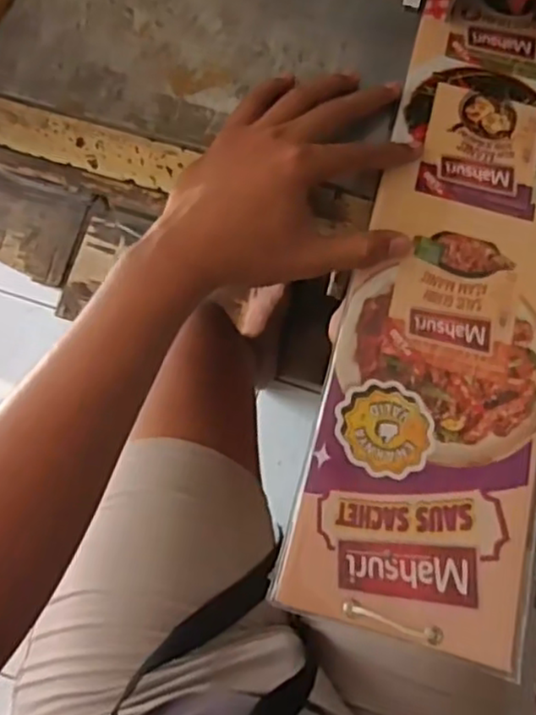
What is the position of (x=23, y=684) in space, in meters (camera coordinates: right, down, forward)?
(-0.196, 0.259, 0.577)

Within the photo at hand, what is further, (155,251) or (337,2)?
(337,2)

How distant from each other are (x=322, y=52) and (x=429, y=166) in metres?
0.11

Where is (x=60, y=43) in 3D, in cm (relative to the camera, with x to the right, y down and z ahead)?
(-14.4, -21.7, 44.2)

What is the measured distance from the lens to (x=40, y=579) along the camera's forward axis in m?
0.39

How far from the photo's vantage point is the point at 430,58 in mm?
447

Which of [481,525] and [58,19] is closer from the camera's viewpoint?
[481,525]

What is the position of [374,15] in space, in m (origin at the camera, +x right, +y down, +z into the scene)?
(0.077, -0.246, 0.455)

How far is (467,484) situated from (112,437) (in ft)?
0.67

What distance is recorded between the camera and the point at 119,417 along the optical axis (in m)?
0.40

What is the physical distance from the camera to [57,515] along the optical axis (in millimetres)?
391

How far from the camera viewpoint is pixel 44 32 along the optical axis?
44.2 centimetres

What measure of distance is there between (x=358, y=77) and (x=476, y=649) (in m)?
0.35

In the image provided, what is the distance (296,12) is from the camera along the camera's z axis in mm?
454

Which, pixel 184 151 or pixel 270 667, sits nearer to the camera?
pixel 184 151

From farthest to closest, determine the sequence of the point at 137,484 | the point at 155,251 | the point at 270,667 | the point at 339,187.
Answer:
the point at 137,484 > the point at 270,667 > the point at 339,187 > the point at 155,251

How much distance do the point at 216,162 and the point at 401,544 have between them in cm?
24.2

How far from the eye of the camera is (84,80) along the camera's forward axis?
1.428ft

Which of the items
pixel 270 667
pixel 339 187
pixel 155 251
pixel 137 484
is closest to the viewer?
pixel 155 251

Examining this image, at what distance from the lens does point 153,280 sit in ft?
1.23

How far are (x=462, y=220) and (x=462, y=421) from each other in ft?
0.42

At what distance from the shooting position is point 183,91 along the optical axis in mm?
434

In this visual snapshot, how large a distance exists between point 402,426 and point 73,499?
0.19 metres
